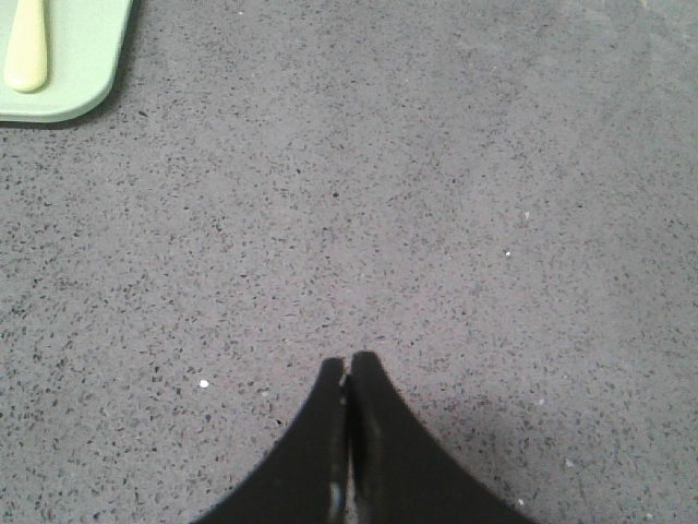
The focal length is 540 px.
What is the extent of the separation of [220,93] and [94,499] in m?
0.23

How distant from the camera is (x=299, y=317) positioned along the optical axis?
26.6cm

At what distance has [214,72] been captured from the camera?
0.35 m

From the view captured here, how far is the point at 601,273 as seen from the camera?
11.84 inches

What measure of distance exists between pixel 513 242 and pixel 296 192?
0.13 metres

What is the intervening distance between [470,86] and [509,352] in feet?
0.62

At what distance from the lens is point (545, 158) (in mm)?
341

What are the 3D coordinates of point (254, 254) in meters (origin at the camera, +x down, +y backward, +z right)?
(0.003, -0.281, -0.048)

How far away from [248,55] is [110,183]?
129 millimetres

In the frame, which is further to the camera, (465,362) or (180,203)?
(180,203)

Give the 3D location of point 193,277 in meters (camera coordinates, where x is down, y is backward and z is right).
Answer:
(0.014, -0.271, -0.077)

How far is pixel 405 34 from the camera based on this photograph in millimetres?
387

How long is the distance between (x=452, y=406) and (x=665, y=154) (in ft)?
0.76

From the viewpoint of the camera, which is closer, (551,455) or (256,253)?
(551,455)

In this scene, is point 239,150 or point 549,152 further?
point 549,152

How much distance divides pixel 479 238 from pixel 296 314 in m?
0.11

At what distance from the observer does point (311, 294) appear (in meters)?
0.27

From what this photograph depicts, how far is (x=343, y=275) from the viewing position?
0.922 ft

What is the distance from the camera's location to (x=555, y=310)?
286mm

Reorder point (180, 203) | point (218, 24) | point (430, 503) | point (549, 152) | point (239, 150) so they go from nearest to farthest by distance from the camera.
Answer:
point (430, 503)
point (180, 203)
point (239, 150)
point (549, 152)
point (218, 24)

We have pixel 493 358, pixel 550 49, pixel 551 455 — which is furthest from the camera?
pixel 550 49

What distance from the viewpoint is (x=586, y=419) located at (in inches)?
10.13

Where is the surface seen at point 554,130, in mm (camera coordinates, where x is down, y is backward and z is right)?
(-78, -354, 137)
